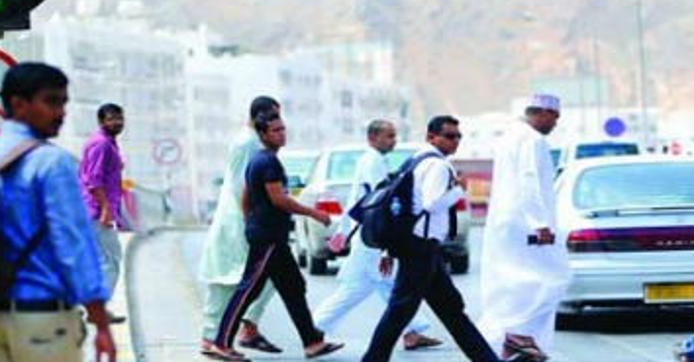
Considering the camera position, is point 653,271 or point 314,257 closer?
point 653,271

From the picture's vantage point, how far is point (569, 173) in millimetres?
18079

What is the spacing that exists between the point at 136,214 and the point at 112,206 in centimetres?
3032

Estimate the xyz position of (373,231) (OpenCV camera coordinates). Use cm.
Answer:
(16, 30, 1340)

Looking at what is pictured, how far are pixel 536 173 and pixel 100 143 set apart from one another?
14.0 ft

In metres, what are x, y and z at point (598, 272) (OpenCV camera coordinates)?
(1.87, 0.68, 16.86)

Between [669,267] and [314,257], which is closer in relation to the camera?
[669,267]

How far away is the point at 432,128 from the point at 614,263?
308cm

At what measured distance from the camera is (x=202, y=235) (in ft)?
152

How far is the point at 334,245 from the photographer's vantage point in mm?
14754

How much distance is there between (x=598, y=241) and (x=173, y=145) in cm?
3180

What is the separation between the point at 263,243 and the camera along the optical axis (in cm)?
1493

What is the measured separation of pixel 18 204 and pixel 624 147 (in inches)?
1129

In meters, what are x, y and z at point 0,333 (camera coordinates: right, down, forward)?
(-1.05, 0.47, 6.98)

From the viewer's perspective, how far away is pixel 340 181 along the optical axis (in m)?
26.7

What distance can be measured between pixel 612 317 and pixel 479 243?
18104mm

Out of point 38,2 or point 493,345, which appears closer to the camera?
point 38,2

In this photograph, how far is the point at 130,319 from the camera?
712 inches

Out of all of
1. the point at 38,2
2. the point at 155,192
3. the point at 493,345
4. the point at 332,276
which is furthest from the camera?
the point at 155,192

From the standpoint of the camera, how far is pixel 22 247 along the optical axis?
23.1 ft

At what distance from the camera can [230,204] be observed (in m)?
15.8

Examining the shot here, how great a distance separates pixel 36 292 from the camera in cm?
702

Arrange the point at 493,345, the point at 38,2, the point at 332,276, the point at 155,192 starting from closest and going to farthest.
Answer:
the point at 38,2, the point at 493,345, the point at 332,276, the point at 155,192
